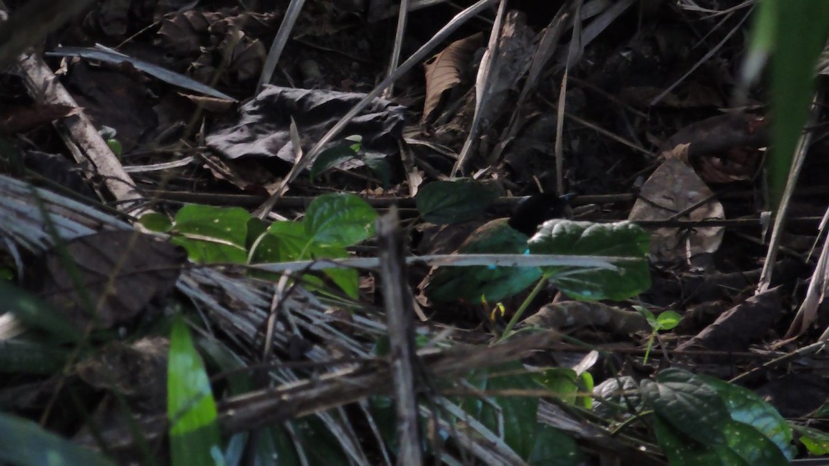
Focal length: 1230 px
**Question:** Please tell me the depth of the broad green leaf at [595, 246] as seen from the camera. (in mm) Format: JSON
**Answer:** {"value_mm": 1194}

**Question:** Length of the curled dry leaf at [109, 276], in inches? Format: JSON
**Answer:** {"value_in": 4.6}

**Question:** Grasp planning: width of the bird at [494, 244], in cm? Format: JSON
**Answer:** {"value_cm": 8.0}

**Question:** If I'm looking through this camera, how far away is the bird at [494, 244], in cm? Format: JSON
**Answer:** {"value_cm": 130.9}

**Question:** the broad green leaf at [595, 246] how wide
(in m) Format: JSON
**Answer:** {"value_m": 0.075}

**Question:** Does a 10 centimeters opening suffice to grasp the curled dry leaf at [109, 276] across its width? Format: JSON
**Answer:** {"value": true}

